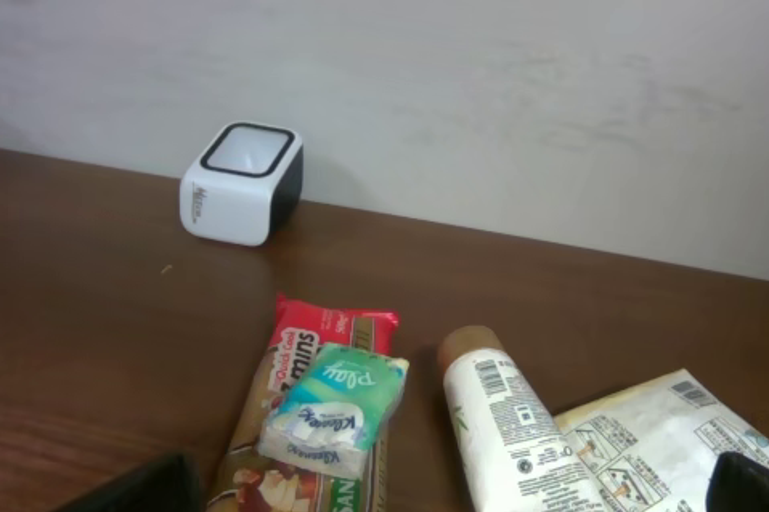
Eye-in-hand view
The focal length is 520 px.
- the packet at pixel (318, 435) width (real) (cm): 4.9
- camera depth of the packet at pixel (318, 435) (cm): 23.9
